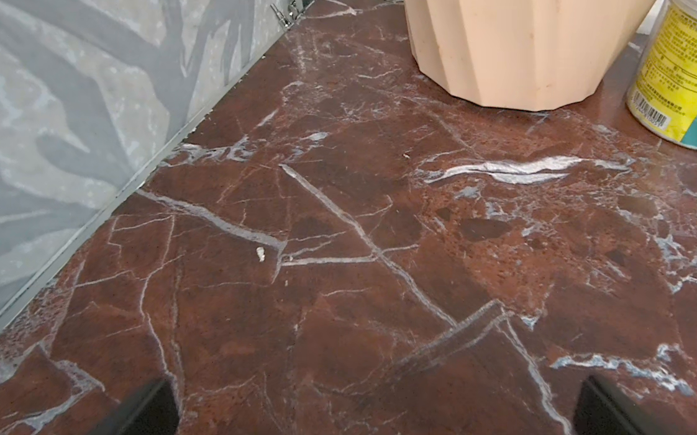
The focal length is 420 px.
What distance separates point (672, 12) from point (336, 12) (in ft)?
0.890

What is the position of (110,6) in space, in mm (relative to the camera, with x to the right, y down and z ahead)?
(-163, -137, 282)

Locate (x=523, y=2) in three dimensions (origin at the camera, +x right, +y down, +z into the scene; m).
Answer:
(0.096, -0.110, 0.210)

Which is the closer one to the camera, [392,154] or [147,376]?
[147,376]

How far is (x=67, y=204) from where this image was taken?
11.91 inches

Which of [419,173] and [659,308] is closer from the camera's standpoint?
[659,308]

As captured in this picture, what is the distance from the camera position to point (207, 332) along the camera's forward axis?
0.209 meters

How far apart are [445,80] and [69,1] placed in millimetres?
248

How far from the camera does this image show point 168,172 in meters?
0.275

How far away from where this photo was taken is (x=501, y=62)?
24.8 centimetres

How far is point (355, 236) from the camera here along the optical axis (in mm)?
234

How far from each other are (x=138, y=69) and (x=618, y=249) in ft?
1.119

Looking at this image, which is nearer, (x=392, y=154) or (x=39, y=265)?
(x=392, y=154)

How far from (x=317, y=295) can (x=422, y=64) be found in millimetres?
186

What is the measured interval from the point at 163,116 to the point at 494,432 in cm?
32.1

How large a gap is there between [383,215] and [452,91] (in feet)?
0.363

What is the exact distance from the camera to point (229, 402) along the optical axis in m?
0.190

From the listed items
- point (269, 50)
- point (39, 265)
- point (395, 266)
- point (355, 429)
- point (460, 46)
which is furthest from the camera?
point (269, 50)

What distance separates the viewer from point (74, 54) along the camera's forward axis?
27.3cm

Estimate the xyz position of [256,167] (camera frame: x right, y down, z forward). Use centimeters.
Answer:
(-5.8, -3.1, 27.2)

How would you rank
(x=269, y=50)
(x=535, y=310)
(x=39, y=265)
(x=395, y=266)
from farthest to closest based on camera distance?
(x=269, y=50) > (x=39, y=265) > (x=395, y=266) > (x=535, y=310)

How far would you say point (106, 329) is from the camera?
21.6 cm

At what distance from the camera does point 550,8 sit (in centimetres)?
21.0
